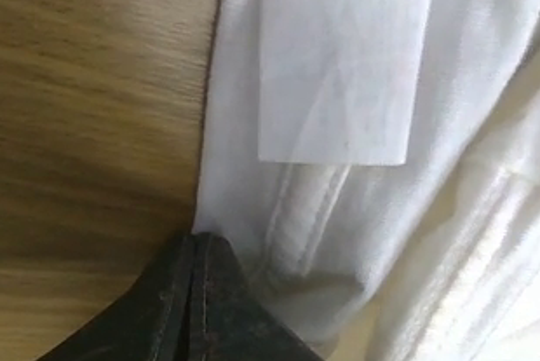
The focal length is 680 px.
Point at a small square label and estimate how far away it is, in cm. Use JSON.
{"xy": [342, 35], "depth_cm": 11.7}
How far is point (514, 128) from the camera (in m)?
0.130
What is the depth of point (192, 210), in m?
0.141
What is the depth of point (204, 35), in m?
0.114
